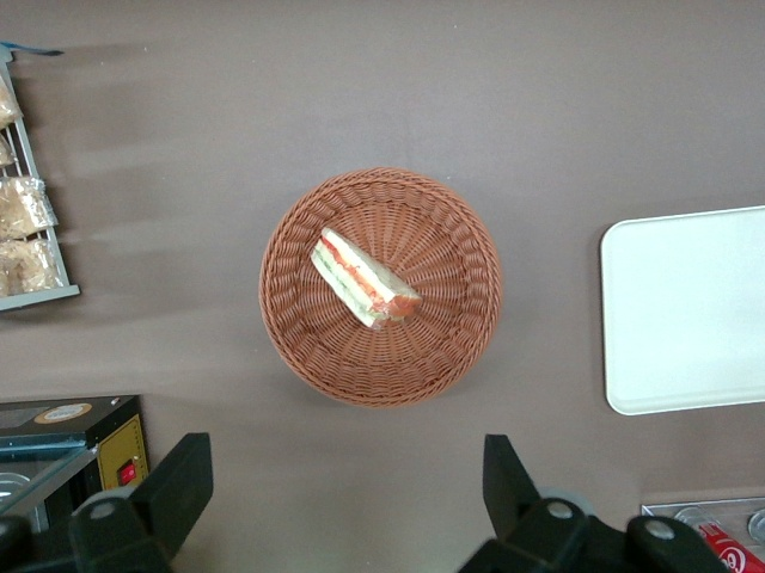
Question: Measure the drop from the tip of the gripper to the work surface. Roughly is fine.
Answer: 18 inches

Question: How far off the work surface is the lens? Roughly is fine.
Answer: 24 inches

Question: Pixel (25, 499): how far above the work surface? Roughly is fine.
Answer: 8 inches

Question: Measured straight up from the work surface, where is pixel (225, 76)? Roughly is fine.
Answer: 0 inches

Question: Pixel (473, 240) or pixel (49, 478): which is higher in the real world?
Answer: pixel (49, 478)

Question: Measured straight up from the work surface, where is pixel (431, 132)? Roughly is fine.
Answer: 0 inches

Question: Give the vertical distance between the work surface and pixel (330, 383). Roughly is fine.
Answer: 2 inches

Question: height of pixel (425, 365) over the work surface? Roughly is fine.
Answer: 1 inch

